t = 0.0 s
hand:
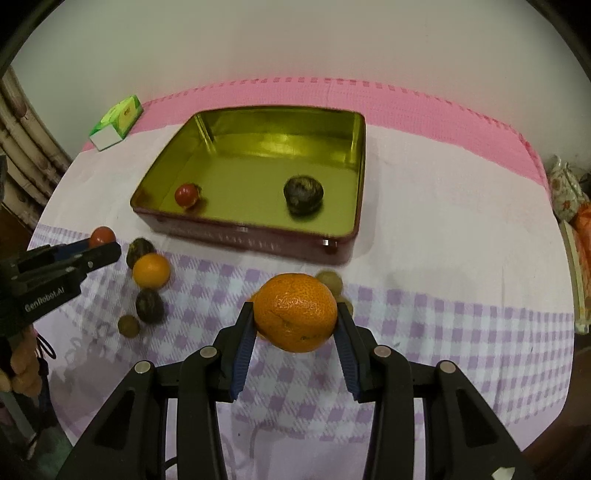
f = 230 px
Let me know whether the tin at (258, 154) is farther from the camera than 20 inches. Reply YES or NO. NO
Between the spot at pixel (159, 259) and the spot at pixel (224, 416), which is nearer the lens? The spot at pixel (224, 416)
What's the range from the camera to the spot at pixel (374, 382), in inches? Approx. 2.6 inches
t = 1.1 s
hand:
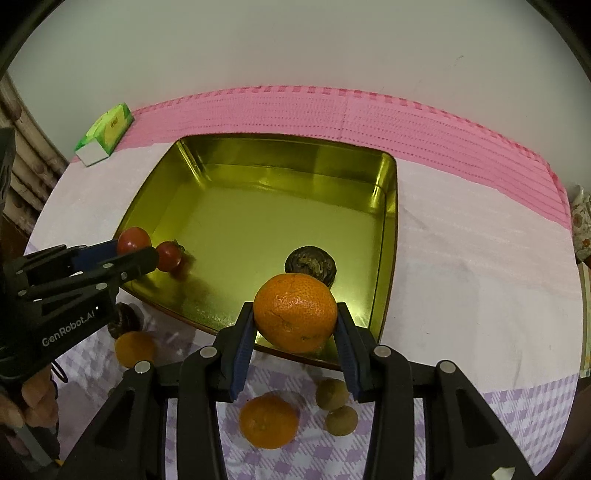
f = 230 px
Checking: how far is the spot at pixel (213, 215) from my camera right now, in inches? Approx. 8.8 inches
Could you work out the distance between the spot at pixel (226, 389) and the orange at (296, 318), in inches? Approx. 1.8 inches
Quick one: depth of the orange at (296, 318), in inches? Approx. 3.8 inches
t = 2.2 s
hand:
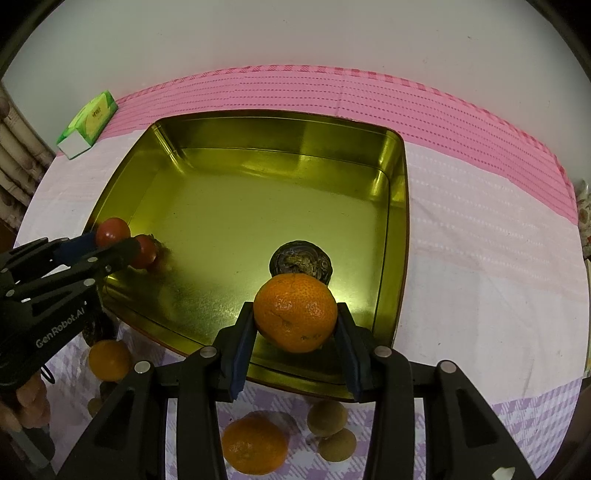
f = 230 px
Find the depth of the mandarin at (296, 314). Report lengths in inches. Approx. 3.8 inches
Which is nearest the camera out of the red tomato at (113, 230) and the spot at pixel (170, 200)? The red tomato at (113, 230)
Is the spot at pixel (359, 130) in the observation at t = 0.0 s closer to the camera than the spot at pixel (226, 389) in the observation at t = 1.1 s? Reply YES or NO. NO
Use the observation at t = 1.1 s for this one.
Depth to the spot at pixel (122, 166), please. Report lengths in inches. Approx. 11.7 inches
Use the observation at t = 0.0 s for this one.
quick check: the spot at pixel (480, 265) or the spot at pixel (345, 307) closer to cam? The spot at pixel (345, 307)
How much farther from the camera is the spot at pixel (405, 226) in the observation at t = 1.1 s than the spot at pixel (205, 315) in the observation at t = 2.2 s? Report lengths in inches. 1.9 inches
